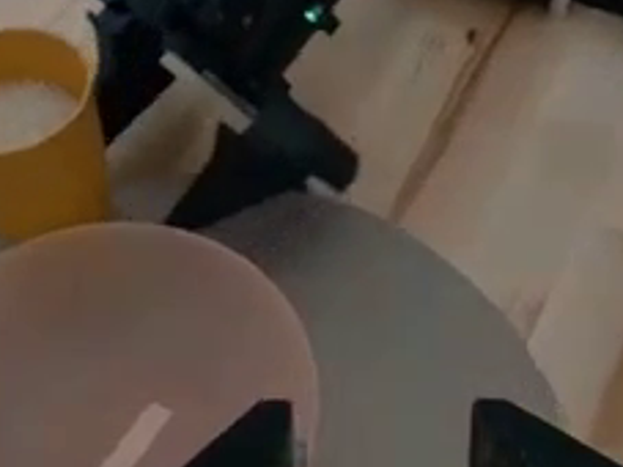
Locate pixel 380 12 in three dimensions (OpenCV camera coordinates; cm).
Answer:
(4.4, -14.1, 57.9)

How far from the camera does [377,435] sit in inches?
15.86

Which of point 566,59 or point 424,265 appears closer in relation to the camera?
point 424,265

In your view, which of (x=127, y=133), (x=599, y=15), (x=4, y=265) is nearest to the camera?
(x=4, y=265)

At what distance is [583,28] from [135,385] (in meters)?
0.36

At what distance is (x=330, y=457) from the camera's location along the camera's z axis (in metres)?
0.40

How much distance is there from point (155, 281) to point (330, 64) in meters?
0.21

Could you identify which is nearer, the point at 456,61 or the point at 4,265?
the point at 4,265

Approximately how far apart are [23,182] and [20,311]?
0.184 ft

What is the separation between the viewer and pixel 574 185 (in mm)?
493

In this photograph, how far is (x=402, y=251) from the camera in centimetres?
46.5

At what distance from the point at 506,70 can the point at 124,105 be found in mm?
230

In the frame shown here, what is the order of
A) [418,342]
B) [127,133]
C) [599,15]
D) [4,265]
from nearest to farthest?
[4,265] → [418,342] → [127,133] → [599,15]

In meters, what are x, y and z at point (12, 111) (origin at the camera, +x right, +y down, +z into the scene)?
(-0.139, -0.056, 0.417)

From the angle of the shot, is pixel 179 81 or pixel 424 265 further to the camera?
pixel 179 81

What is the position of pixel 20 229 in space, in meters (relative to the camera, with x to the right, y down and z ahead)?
(-0.136, -0.001, 0.417)

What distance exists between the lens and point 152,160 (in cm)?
50.4

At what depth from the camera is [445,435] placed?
0.40m

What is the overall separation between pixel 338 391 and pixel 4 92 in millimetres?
211

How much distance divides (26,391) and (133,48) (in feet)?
0.60

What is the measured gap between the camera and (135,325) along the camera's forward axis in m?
0.41

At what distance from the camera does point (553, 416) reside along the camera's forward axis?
40.8 cm

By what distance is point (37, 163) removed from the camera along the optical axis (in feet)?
1.25
